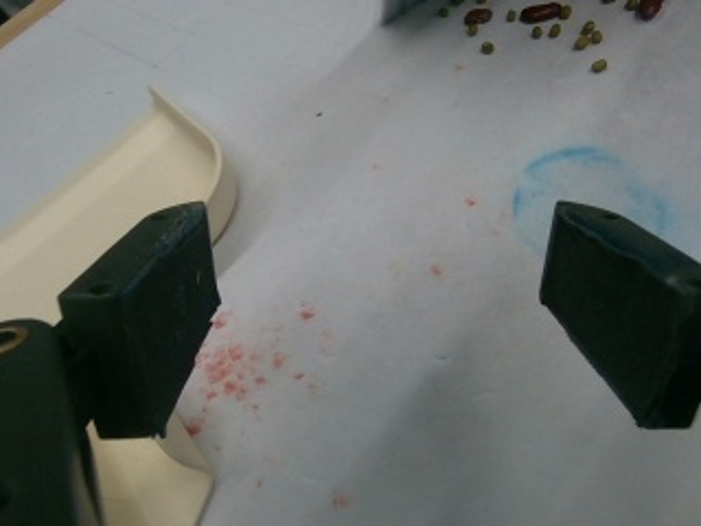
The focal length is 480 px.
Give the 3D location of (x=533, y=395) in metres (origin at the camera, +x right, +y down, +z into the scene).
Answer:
(0.051, 0.037, 0.130)

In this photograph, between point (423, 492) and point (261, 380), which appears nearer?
point (423, 492)

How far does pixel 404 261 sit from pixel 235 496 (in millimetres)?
89

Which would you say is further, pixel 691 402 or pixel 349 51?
pixel 349 51

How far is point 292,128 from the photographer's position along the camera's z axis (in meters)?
0.212

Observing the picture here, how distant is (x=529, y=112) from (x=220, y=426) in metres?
0.157

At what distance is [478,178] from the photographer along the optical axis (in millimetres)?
171

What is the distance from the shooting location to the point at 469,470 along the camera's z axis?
0.125 m

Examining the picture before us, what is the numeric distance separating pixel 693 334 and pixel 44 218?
9.86 inches

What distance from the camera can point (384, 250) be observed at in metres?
0.167

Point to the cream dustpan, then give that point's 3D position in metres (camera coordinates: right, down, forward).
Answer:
(31,250), at (-0.144, -0.005, 0.215)

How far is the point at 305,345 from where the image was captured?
6.18 inches

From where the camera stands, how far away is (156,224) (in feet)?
0.315

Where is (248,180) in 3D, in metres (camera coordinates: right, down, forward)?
(-0.043, -0.035, 0.203)

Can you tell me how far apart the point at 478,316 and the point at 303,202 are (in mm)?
82

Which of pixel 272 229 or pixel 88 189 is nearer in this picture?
pixel 272 229

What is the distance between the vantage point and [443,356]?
0.143 m

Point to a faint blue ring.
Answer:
[594,191]

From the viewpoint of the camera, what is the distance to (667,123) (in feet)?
0.531
